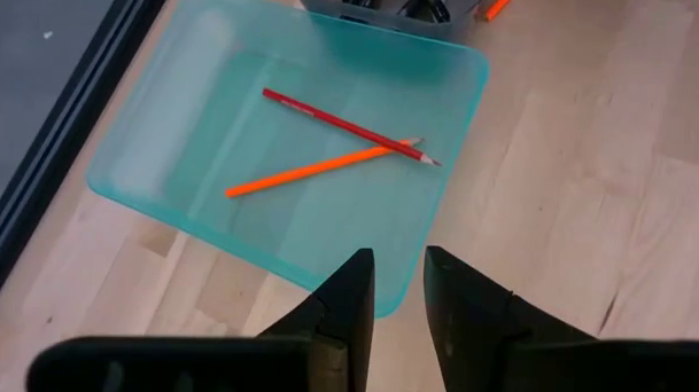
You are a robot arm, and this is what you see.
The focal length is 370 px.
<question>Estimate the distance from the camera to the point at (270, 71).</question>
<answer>It's roughly 35.1 cm from the lens.</answer>
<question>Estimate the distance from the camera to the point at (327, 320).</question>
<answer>It's roughly 6.4 cm from the lens.</answer>
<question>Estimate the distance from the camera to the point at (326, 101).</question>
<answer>It's roughly 33.1 cm from the lens.</answer>
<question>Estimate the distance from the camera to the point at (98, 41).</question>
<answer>It's roughly 38.8 cm from the lens.</answer>
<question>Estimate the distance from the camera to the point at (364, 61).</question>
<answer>It's roughly 31.4 cm from the lens.</answer>
